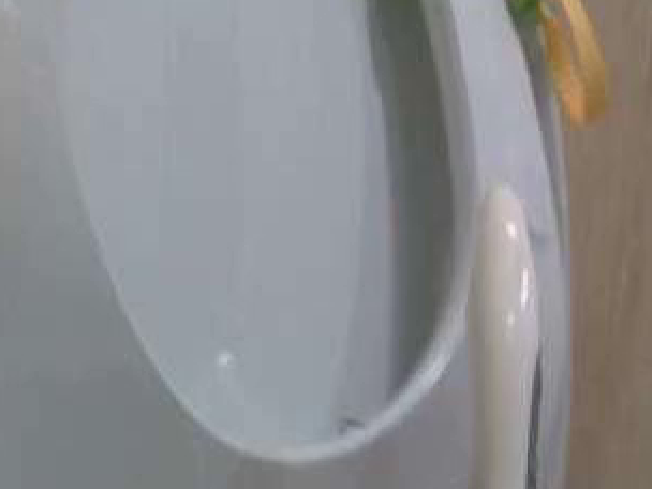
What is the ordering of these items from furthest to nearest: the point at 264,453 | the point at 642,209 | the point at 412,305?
the point at 642,209 → the point at 412,305 → the point at 264,453

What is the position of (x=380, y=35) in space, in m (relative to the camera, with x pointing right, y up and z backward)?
(0.034, 0.095, -0.433)

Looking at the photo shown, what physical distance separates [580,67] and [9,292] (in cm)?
35.5

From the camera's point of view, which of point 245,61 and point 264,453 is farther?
point 245,61

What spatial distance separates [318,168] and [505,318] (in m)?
0.21

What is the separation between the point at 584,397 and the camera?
2.404 ft

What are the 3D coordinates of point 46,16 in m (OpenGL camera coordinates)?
(-0.077, 0.048, -0.220)

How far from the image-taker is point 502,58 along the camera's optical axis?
0.42 meters

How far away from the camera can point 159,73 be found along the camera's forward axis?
334mm

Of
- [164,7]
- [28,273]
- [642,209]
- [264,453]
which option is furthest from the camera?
[642,209]

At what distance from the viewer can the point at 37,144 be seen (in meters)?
0.21

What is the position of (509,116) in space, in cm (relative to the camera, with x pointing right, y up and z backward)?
(10.7, 5.7, -40.2)

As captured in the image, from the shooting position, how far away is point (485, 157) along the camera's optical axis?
37.1cm

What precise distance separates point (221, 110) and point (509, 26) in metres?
0.19

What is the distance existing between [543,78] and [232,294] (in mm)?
235

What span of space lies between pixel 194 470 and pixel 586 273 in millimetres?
631

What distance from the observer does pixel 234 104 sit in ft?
1.19

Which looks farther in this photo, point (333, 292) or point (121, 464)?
point (333, 292)

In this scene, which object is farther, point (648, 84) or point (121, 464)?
point (648, 84)

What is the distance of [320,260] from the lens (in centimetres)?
39.0

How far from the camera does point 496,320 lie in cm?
20.3

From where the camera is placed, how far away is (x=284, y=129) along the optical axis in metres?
0.38

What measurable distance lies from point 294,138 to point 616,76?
0.57 metres
